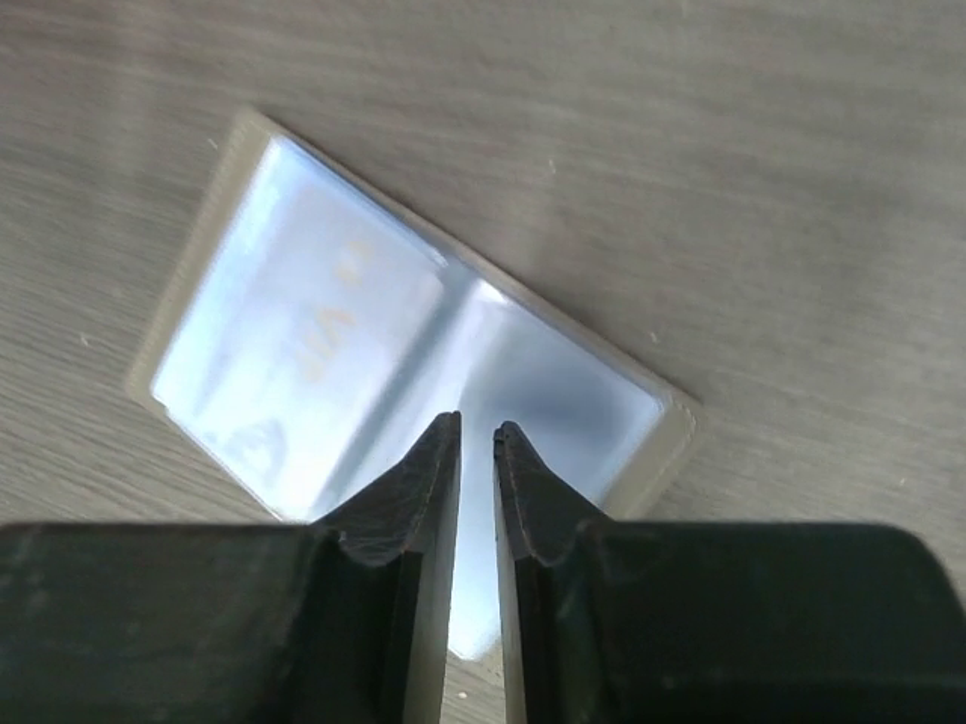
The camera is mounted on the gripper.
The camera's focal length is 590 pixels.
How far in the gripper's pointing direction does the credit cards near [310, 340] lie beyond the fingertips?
about 3.3 cm
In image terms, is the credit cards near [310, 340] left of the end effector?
yes
